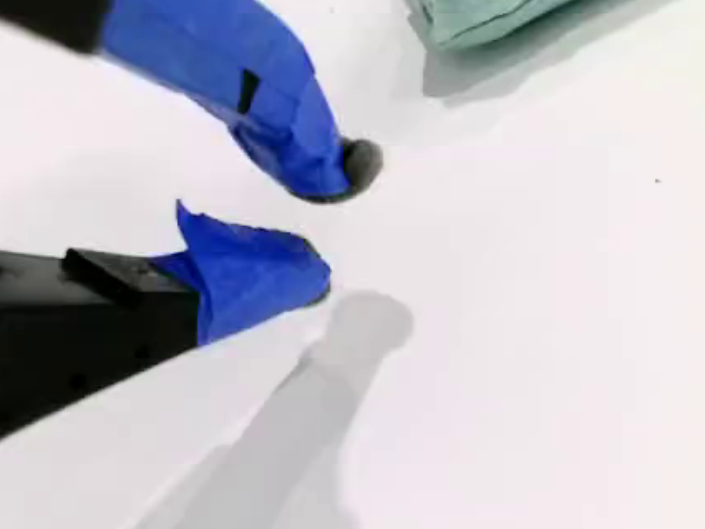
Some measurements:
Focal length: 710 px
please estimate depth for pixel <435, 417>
Its depth is about 132 mm.
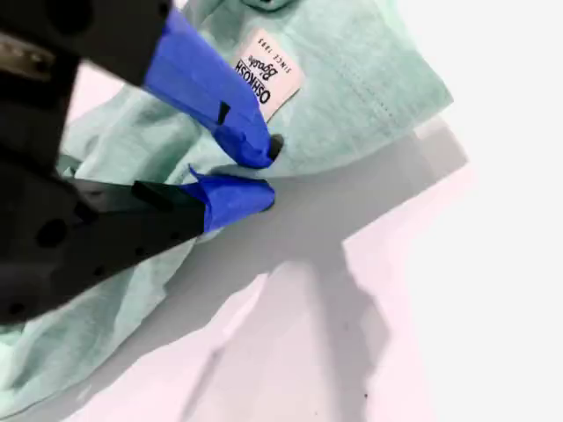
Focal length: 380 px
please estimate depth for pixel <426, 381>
Its depth is about 106 mm.
